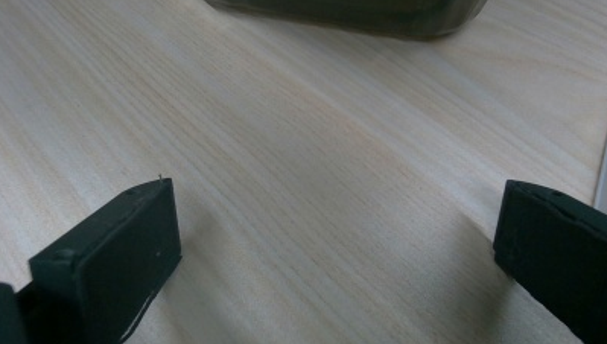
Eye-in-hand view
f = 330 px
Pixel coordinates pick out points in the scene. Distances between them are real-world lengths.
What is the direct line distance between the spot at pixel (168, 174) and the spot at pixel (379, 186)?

7.0 centimetres

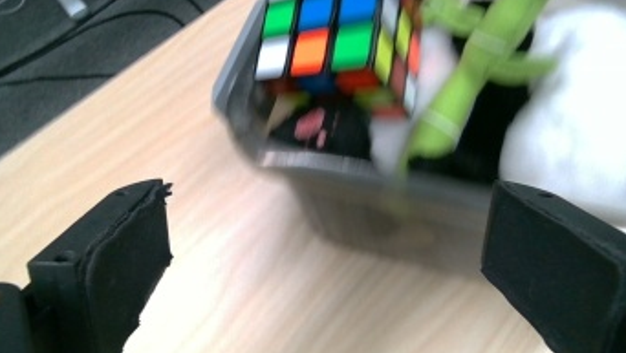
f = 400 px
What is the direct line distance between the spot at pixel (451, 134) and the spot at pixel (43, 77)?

153.8 centimetres

